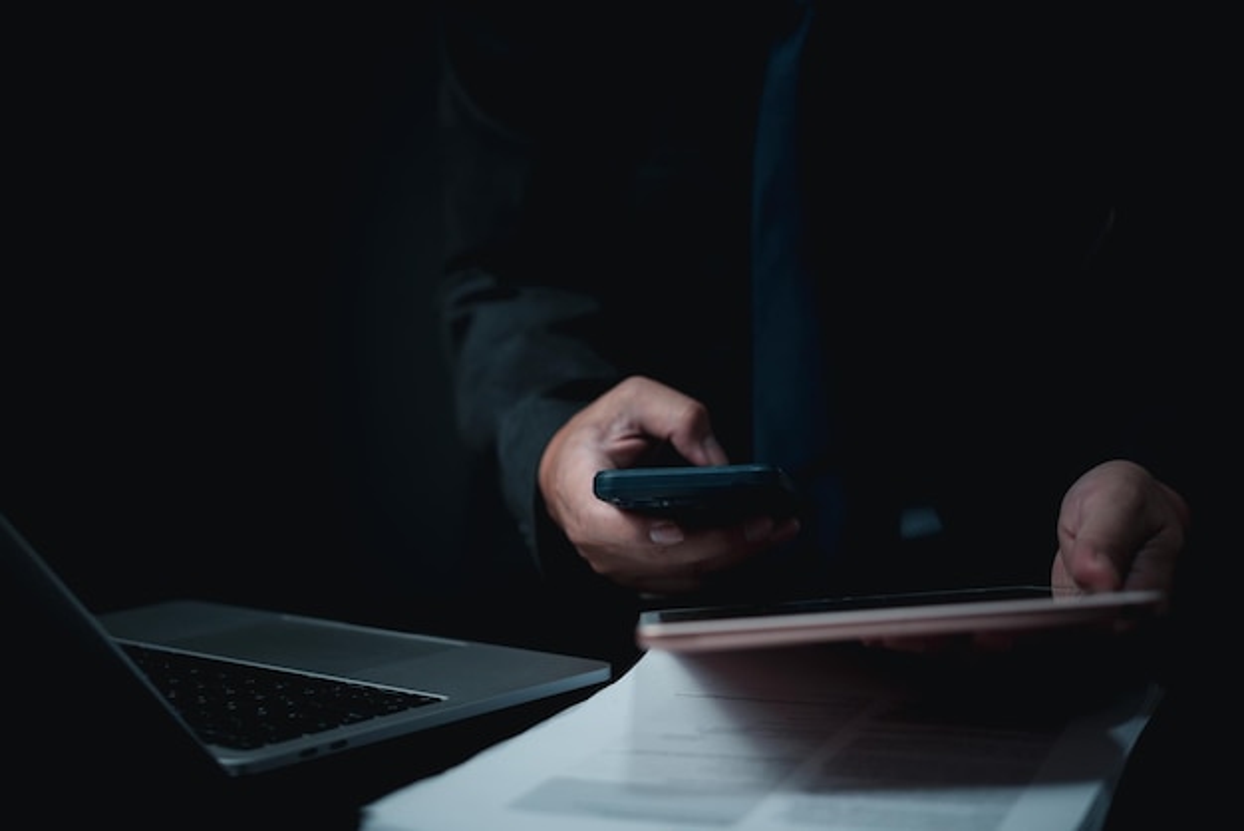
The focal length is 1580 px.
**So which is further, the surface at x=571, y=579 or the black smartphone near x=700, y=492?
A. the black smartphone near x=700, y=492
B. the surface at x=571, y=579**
B. the surface at x=571, y=579

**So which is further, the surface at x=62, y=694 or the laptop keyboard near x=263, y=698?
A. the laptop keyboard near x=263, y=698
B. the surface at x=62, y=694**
A. the laptop keyboard near x=263, y=698

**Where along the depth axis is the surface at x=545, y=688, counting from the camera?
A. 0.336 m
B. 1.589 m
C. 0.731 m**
C. 0.731 m

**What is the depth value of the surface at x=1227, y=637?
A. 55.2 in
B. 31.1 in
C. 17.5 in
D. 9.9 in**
B. 31.1 in

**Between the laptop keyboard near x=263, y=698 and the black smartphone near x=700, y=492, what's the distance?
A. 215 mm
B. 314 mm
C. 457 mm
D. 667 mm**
A. 215 mm

